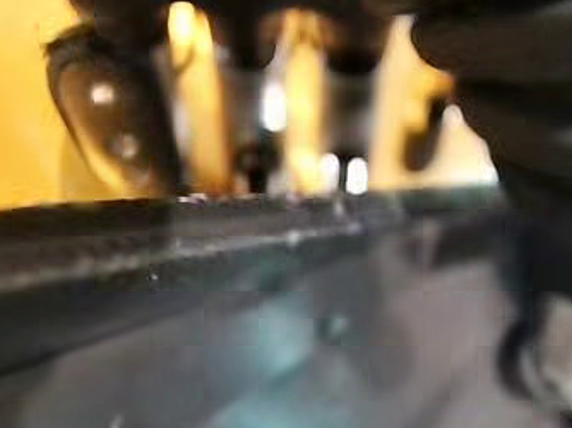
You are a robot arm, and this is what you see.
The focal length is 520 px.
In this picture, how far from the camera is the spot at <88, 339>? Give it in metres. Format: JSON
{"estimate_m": 0.098}
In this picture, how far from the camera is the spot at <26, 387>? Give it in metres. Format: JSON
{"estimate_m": 0.090}
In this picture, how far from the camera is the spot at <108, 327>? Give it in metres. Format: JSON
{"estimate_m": 0.100}
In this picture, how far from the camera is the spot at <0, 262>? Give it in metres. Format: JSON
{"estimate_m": 0.087}
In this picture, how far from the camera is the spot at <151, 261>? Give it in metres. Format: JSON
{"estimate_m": 0.104}
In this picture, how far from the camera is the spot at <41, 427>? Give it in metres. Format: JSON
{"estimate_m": 0.089}
